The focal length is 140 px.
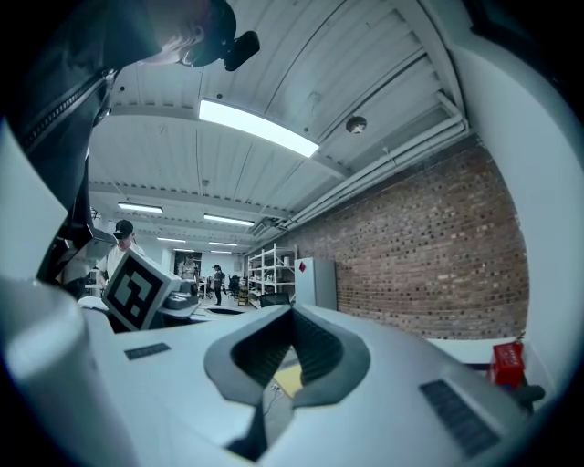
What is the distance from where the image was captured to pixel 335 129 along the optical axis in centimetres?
138.7

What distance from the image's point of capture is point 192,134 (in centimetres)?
125.1

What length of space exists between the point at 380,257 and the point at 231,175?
2652 mm

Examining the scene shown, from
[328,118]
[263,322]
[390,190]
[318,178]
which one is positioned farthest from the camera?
[318,178]

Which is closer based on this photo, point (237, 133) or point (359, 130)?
point (359, 130)

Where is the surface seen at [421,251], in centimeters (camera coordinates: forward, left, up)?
(127.2, -149.4, -18.4)

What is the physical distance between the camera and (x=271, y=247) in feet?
15.086

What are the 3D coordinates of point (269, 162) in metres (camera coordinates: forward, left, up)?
(1.914, 0.364, 1.097)

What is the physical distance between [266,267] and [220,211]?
6.218 ft

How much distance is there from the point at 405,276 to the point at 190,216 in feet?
16.179

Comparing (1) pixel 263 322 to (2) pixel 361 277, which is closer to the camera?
(1) pixel 263 322

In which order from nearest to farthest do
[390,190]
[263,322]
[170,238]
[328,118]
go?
[263,322] → [328,118] → [390,190] → [170,238]

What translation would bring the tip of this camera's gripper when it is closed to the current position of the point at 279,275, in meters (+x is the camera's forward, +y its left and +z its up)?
(3.808, 0.406, -1.127)

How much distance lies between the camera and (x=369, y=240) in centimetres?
190.7

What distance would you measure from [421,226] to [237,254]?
5572 mm

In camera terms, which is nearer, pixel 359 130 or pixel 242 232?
pixel 359 130

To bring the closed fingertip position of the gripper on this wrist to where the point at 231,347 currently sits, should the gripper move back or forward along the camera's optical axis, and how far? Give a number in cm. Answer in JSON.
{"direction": "back", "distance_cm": 4.6}

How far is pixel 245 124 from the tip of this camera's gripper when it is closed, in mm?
1406

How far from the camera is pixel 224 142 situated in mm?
1475

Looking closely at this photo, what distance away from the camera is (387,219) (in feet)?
5.536

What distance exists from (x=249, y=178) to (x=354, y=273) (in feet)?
7.737

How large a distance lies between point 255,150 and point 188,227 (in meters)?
3.497

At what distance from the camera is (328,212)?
2703mm

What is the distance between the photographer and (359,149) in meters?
1.642

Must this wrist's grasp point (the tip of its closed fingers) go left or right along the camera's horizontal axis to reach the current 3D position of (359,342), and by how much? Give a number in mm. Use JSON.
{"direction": "right", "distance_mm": 47}

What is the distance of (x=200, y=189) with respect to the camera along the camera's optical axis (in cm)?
233.0

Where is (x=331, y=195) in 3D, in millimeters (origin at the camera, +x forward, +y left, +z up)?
(2152, -616, 652)
